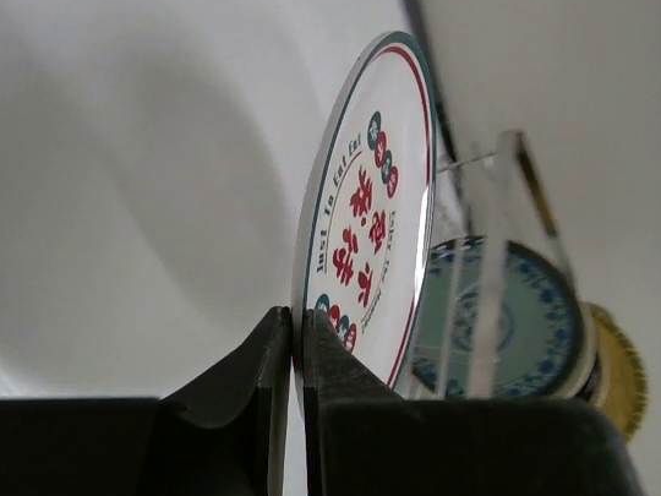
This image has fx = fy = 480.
Is the spot at pixel (279, 245) nearer the camera than the spot at pixel (207, 332), or is it the reverse? Tell me briefly. Answer: The spot at pixel (207, 332), it seems.
At what distance from the camera does the spot at pixel (320, 249) appear? I need it in mm. Tell me briefly. Answer: Close to 171 mm.
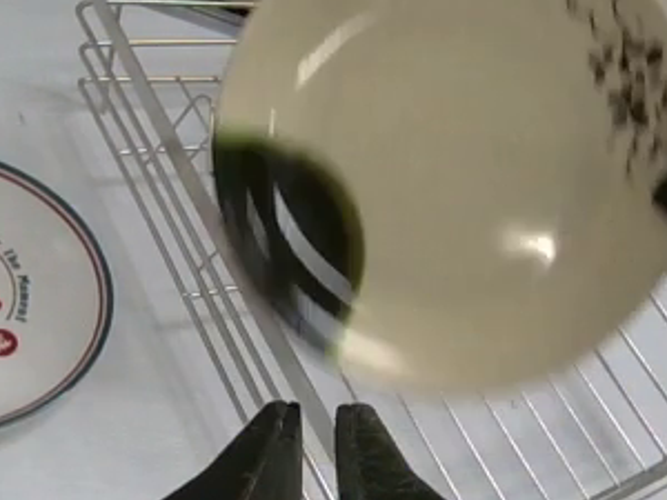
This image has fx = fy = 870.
Is the spot at pixel (359, 478) nearer the camera than the spot at pixel (450, 156), or is it the reverse? Tell me briefly. Answer: The spot at pixel (359, 478), it seems.
At what distance from the camera does the spot at pixel (174, 323) appear? I need it in mm. Tell me briefly. Answer: Close to 495 mm.
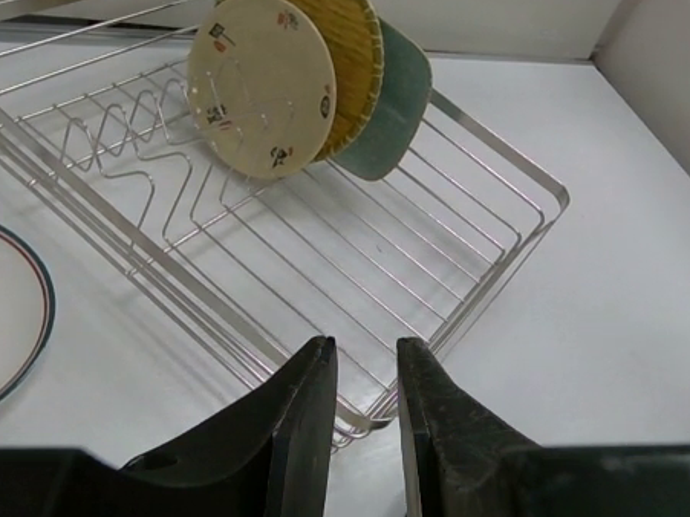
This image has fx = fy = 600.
Is the spot at pixel (92, 149) nearer the camera than the spot at pixel (660, 202), or is it the reverse? Tell me briefly. Answer: The spot at pixel (92, 149), it seems.
At what distance from the camera does the spot at pixel (83, 20) appear? I need it in mm. Tell me briefly. Answer: Close to 629 mm.
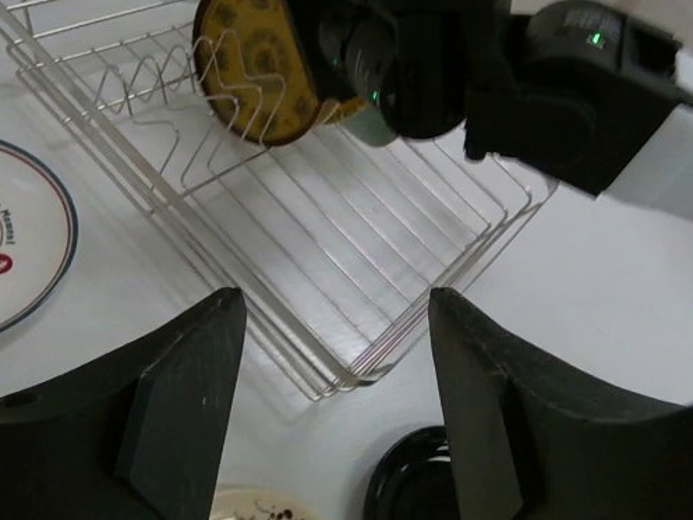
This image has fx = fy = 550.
Is the spot at pixel (119, 59) nearer the camera than the spot at pixel (498, 450), or is it the reverse? Tell me briefly. Answer: The spot at pixel (498, 450), it seems.
At what distance from the camera does the spot at pixel (183, 117) appear? I need it in mm. Tell me briefly. Answer: Close to 513 mm.
